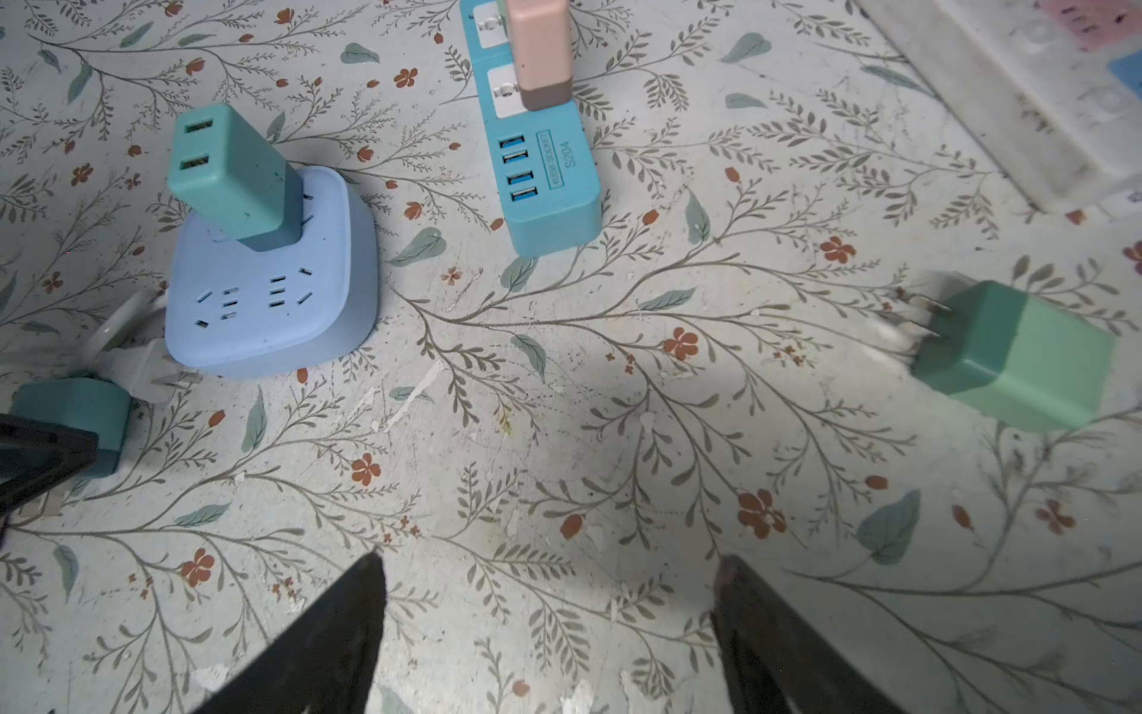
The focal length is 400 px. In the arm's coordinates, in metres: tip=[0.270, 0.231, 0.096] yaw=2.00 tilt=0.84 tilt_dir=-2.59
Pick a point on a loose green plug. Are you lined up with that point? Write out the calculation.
Loose green plug: pixel (1019, 359)
Going straight down, the gripper lands at: (572, 545)
Gap right in the image ≈ 0.171 m
Gap up in the image ≈ 0.062 m
Image right, in the arm's axes = (cos(yaw), sin(yaw)) = (cos(2.00), sin(2.00)) = (-0.416, 0.909)
Image up, in the arm's axes = (-sin(yaw), cos(yaw)) = (-0.909, -0.416)
Move = gap right * image right + gap up * image up = 0.171 * (-0.416, 0.909) + 0.062 * (-0.909, -0.416) = (-0.127, 0.130) m
New position = tip + move = (0.270, 0.231) + (-0.127, 0.130) = (0.143, 0.361) m
Length of the move = sqrt((-0.127)^2 + 0.130^2) = 0.182 m
Lined up (within 0.02 m)? 0.182 >= 0.02, so no
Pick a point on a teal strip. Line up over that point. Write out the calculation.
Teal strip: pixel (554, 183)
Going straight down, the gripper lands at: (572, 545)
Gap right in the image ≈ -0.002 m
Gap up in the image ≈ 0.152 m
Image right, in the arm's axes = (cos(yaw), sin(yaw)) = (cos(2.00), sin(2.00)) = (-0.416, 0.909)
Image up, in the arm's axes = (-sin(yaw), cos(yaw)) = (-0.909, -0.416)
Move = gap right * image right + gap up * image up = -0.002 * (-0.416, 0.909) + 0.152 * (-0.909, -0.416) = (-0.137, -0.065) m
New position = tip + move = (0.270, 0.231) + (-0.137, -0.065) = (0.133, 0.166) m
Length of the move = sqrt((-0.137)^2 + (-0.065)^2) = 0.152 m
Lined up to begin with (within 0.02 m)? 0.152 >= 0.02, so no
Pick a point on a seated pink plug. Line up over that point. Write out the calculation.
Seated pink plug: pixel (540, 49)
Going straight down, the gripper lands at: (572, 545)
Gap right in the image ≈ -0.004 m
Gap up in the image ≈ 0.194 m
Image right, in the arm's axes = (cos(yaw), sin(yaw)) = (cos(2.00), sin(2.00)) = (-0.416, 0.909)
Image up, in the arm's axes = (-sin(yaw), cos(yaw)) = (-0.909, -0.416)
Move = gap right * image right + gap up * image up = -0.004 * (-0.416, 0.909) + 0.194 * (-0.909, -0.416) = (-0.175, -0.084) m
New position = tip + move = (0.270, 0.231) + (-0.175, -0.084) = (0.095, 0.147) m
Length of the move = sqrt((-0.175)^2 + (-0.084)^2) = 0.194 m
Lined up to begin with (within 0.02 m)? 0.194 >= 0.02, so no
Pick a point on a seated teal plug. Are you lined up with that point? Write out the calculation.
Seated teal plug: pixel (235, 173)
Going straight down, the gripper lands at: (572, 545)
Gap right in the image ≈ -0.130 m
Gap up in the image ≈ 0.136 m
Image right, in the arm's axes = (cos(yaw), sin(yaw)) = (cos(2.00), sin(2.00)) = (-0.416, 0.909)
Image up, in the arm's axes = (-sin(yaw), cos(yaw)) = (-0.909, -0.416)
Move = gap right * image right + gap up * image up = -0.130 * (-0.416, 0.909) + 0.136 * (-0.909, -0.416) = (-0.070, -0.175) m
New position = tip + move = (0.270, 0.231) + (-0.070, -0.175) = (0.200, 0.056) m
Length of the move = sqrt((-0.070)^2 + (-0.175)^2) = 0.188 m
Lined up (within 0.02 m)? 0.188 >= 0.02, so no
